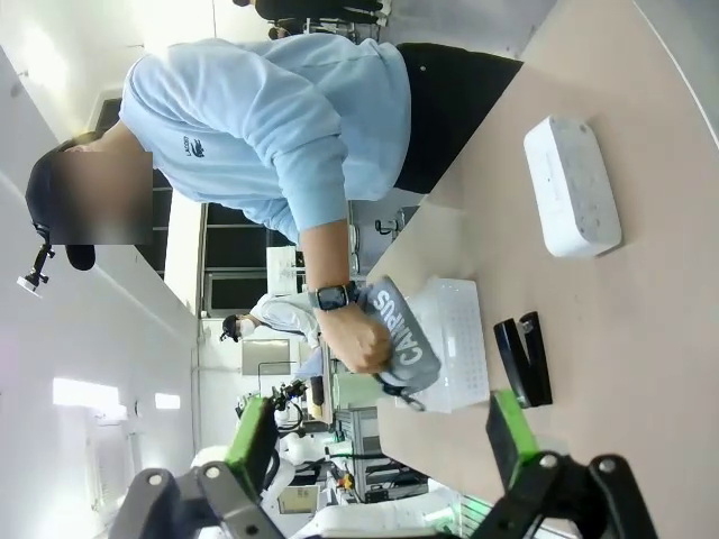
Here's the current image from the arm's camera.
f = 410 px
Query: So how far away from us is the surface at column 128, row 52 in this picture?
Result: Looks like 342.1 centimeters.
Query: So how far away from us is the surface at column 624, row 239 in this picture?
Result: Looks like 33.4 centimeters.
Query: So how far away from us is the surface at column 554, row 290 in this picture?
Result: Looks like 44.4 centimeters.
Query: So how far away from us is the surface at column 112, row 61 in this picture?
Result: Looks like 343.8 centimeters.
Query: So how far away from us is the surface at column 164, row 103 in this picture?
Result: Looks like 61.1 centimeters.
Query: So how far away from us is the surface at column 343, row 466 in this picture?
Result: Looks like 240.9 centimeters.
